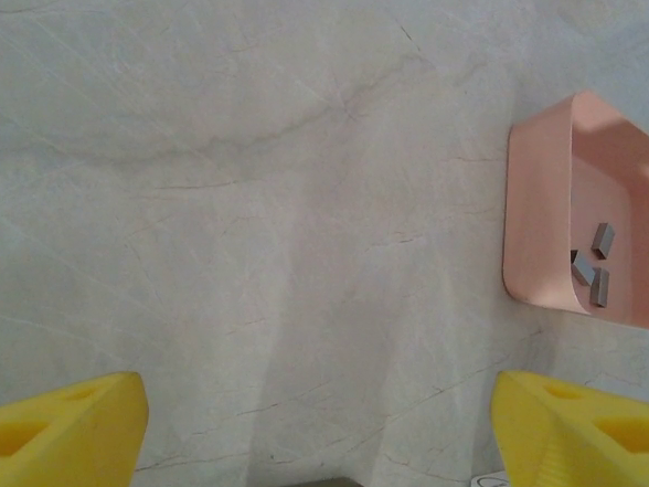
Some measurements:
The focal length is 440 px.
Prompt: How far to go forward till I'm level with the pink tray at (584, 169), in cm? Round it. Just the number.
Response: 24

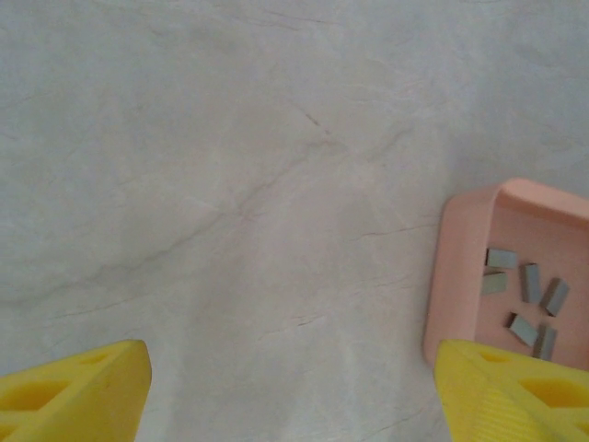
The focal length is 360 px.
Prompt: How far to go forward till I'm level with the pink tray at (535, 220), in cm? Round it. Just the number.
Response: 17

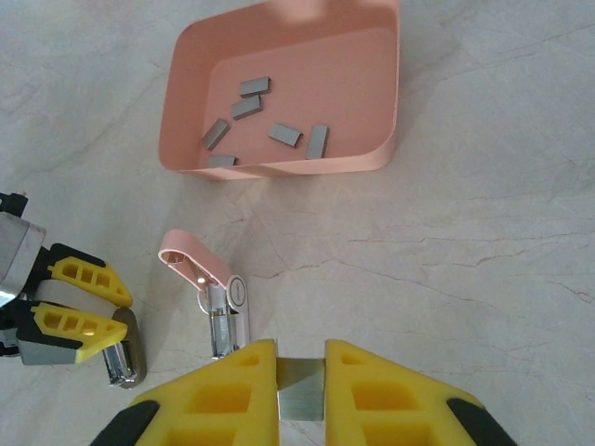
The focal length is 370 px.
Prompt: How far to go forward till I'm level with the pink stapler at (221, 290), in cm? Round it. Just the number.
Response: 15

